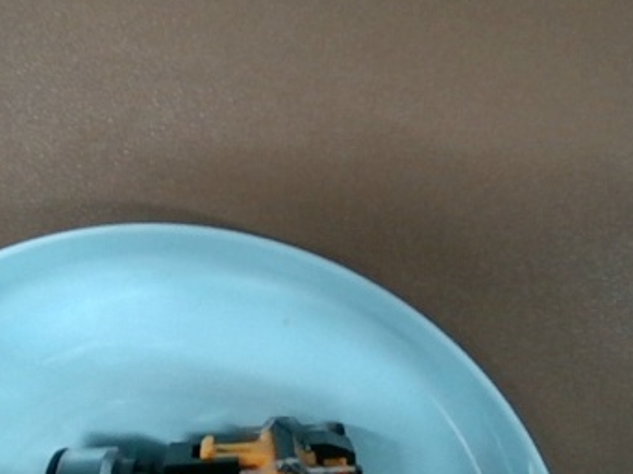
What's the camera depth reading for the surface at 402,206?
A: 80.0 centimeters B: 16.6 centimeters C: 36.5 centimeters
B
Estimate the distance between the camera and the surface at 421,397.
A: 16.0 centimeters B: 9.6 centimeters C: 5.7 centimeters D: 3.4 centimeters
A
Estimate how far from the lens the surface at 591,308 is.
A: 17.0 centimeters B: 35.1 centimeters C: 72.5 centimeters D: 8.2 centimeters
A
